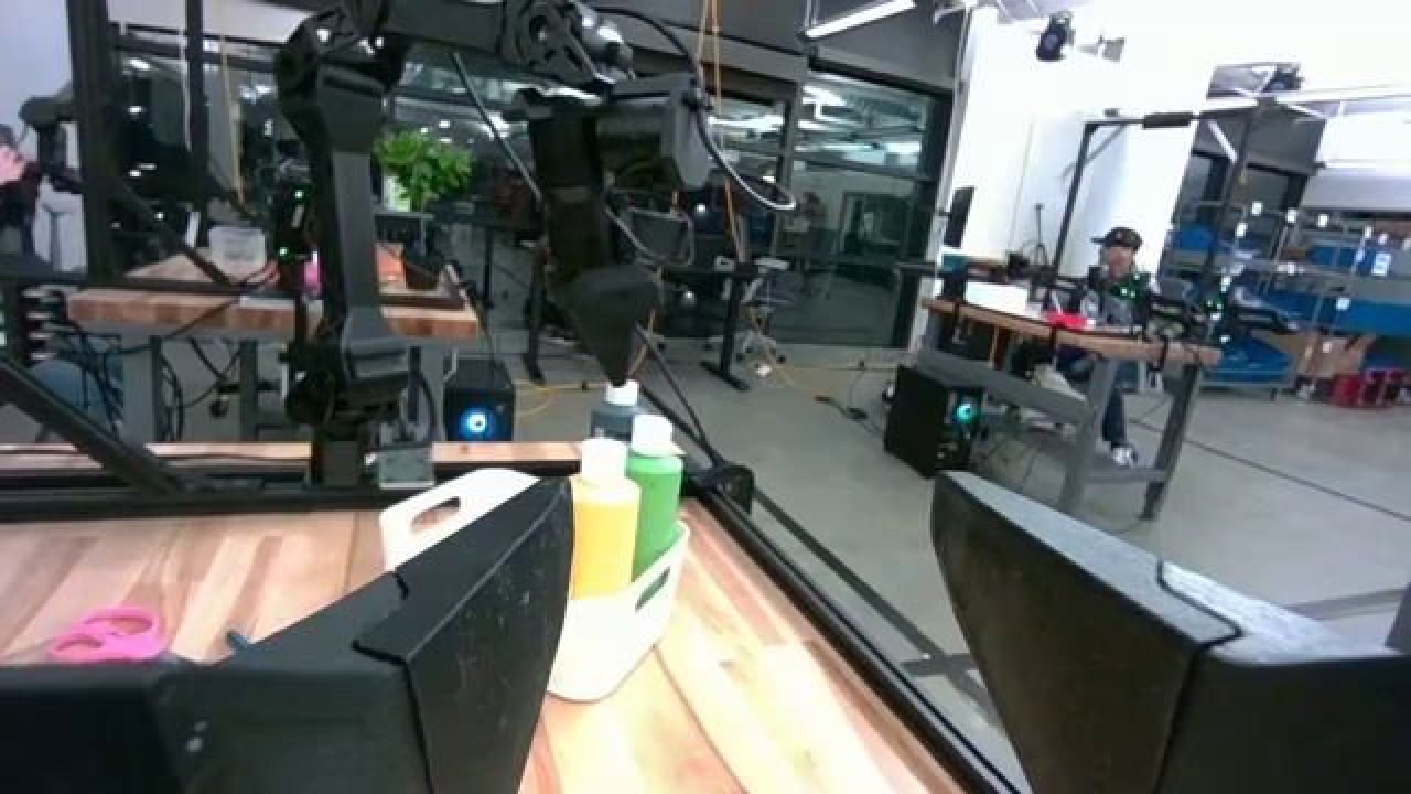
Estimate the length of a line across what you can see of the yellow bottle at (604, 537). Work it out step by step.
True size: about 9.5 cm
Edges: (603, 595), (606, 440)
Size in the image = sqrt((606 - 603)^2 + (595 - 440)^2) = 155 px
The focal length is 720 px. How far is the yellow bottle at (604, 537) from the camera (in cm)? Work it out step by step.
Distance = focal length * true size / size in the image = 720 * 9.5 / 155 = 44.1 cm
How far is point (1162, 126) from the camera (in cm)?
448.3
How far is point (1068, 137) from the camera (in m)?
4.778
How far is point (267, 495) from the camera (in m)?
0.648
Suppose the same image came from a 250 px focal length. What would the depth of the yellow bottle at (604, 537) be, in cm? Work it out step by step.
Distance = focal length * true size / size in the image = 250 * 9.5 / 155 = 15.3 cm
